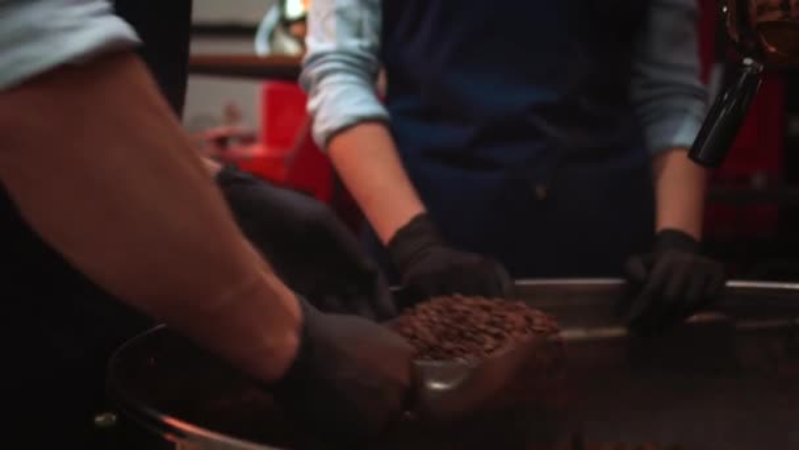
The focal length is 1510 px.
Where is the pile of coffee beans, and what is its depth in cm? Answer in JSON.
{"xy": [471, 326], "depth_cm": 156.3}
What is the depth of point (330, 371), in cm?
135.7
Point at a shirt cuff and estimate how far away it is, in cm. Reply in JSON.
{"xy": [343, 108], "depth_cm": 200.4}
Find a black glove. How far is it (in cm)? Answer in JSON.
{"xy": [308, 246], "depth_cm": 167.0}
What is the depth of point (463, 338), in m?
1.546
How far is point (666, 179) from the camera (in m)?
2.084
